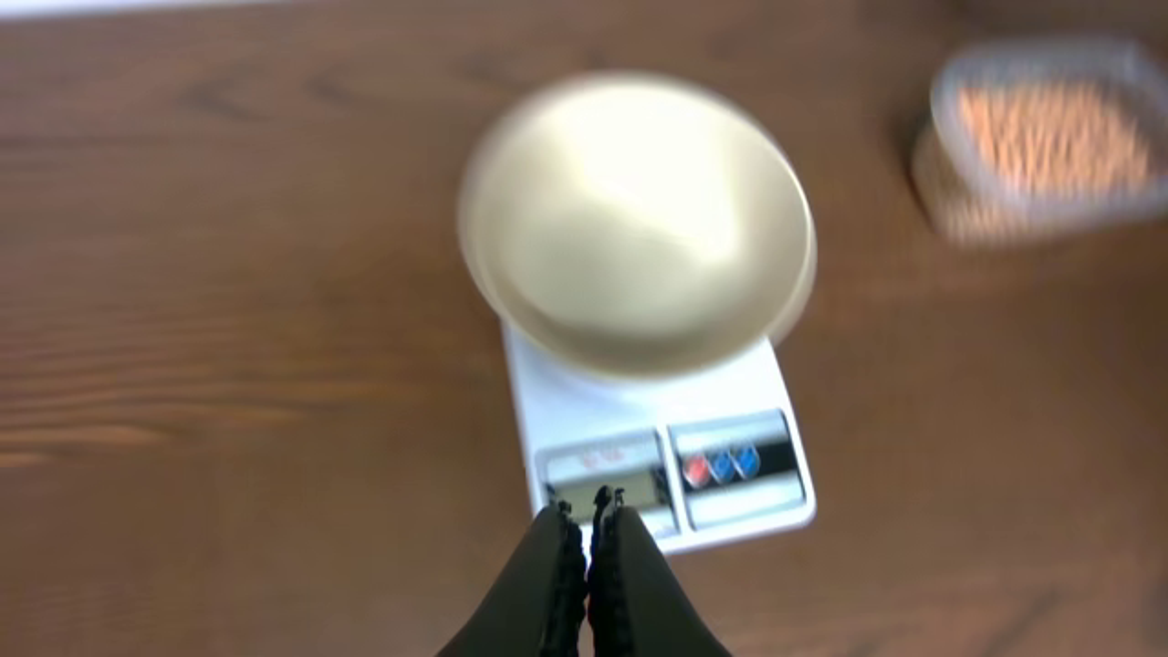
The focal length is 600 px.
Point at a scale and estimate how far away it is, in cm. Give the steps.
Location: (687, 438)
Edge pixels: (523, 441), (798, 435)
Span in the image = √((798 - 523)² + (441 - 435)²) = 275 px
Actual span ≈ 15.3 cm
Depth = focal length × actual span / span in the image = 600 × 15.3 / 275 = 33.4 cm
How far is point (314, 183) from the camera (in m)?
0.393
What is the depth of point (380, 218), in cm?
38.6
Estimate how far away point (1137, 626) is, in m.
0.322
